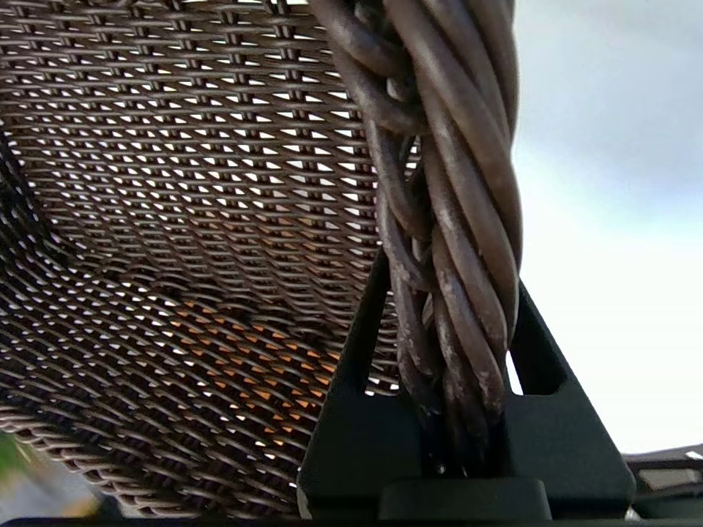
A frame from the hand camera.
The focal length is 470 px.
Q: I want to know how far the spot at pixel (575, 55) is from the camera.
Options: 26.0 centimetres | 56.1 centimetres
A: 26.0 centimetres
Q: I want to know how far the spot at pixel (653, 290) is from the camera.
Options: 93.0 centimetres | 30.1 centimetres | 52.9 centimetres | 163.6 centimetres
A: 30.1 centimetres
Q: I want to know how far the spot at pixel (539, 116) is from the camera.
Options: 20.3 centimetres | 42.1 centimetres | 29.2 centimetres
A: 29.2 centimetres
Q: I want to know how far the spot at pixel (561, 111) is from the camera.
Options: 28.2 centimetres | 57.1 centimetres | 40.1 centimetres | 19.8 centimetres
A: 28.2 centimetres
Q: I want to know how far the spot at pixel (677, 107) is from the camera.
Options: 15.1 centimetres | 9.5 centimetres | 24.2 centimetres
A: 24.2 centimetres
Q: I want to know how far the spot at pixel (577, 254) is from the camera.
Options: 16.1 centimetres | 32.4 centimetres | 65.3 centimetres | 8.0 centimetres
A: 32.4 centimetres
